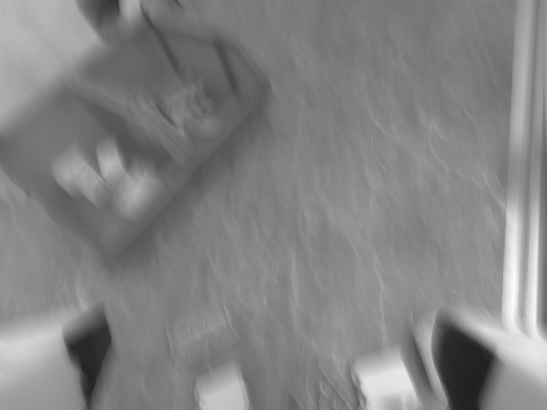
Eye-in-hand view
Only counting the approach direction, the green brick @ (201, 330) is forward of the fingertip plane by 17.5cm.
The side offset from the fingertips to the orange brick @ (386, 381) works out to 9.0cm right.
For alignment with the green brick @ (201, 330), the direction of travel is left.
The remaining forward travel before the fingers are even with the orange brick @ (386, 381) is 10.9cm.
